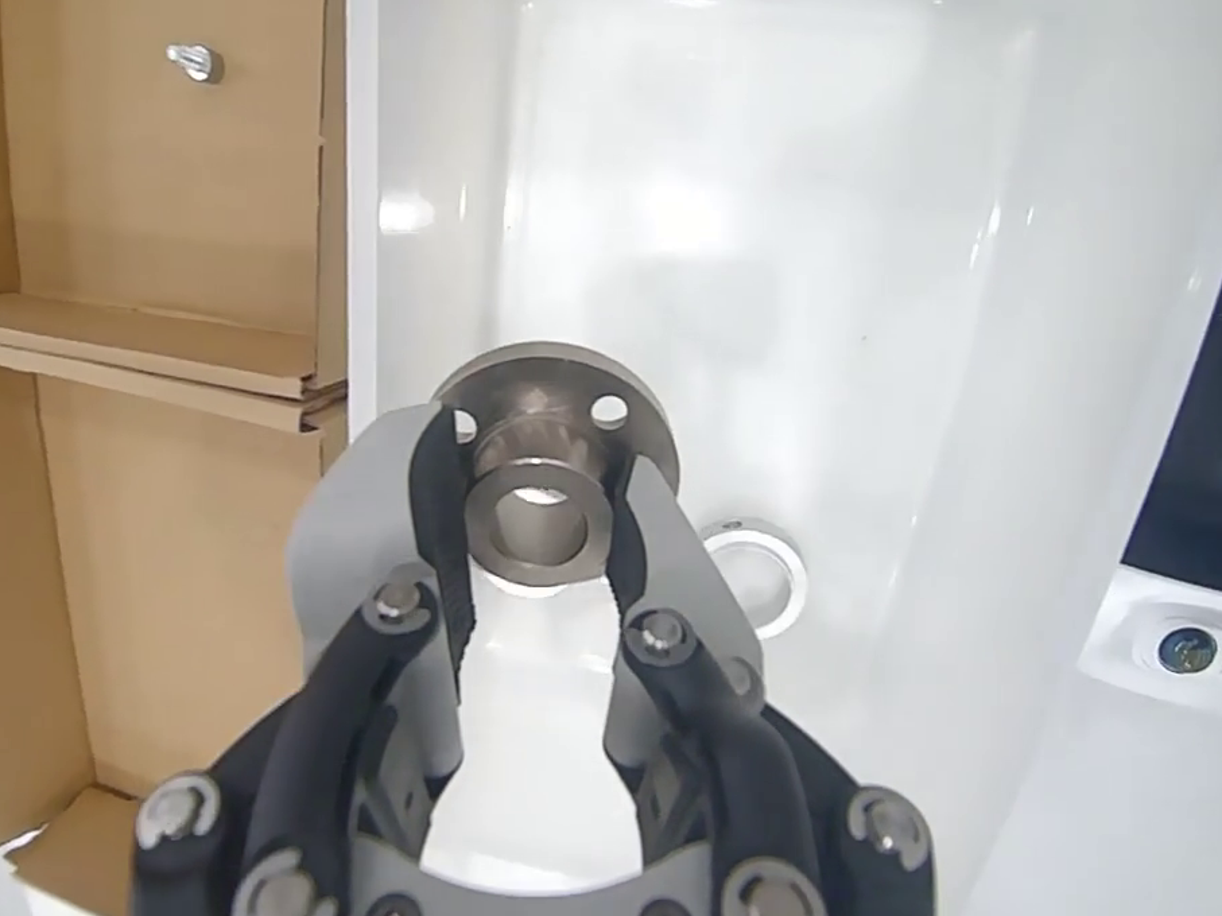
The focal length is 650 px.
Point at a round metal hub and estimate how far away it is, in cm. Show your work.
Pixel: (557, 416)
Edge pixels: (537, 342), (591, 578)
Apparent size = sqrt((591 - 537)**2 + (578 - 342)**2) = 242 px
Actual size ~ 4.7 cm
Distance = focal length * actual size / apparent size = 650 * 4.7 / 242 = 12.6 cm
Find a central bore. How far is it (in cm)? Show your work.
Pixel: (539, 526)
Edge pixels: (495, 526), (588, 526)
Apparent size = 588 - 495 = 93 px
Actual size ~ 1.8 cm
Distance = focal length * actual size / apparent size = 650 * 1.8 / 93 = 12.6 cm
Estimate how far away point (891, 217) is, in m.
0.216
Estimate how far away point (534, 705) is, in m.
0.312
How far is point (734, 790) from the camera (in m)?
0.070
